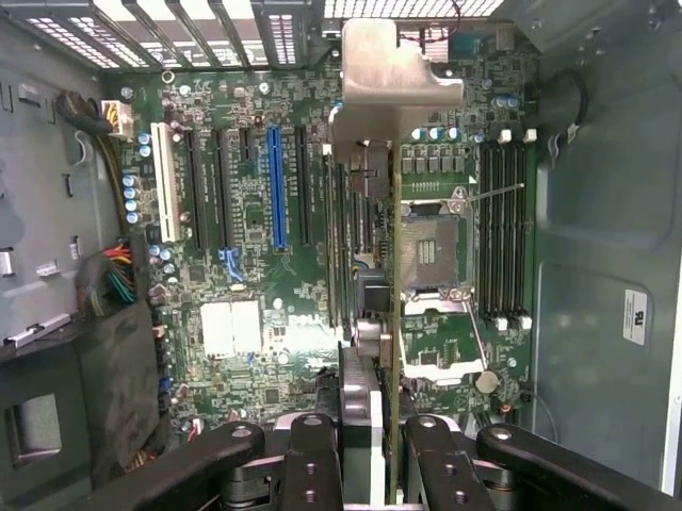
Input: The board located at [256, 276] vs the surface at [546, 30]: how much deeper into the scene is the first?
Output: 7.5 cm
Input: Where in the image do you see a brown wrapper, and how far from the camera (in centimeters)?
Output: This image doesn't seem to have a brown wrapper in it.
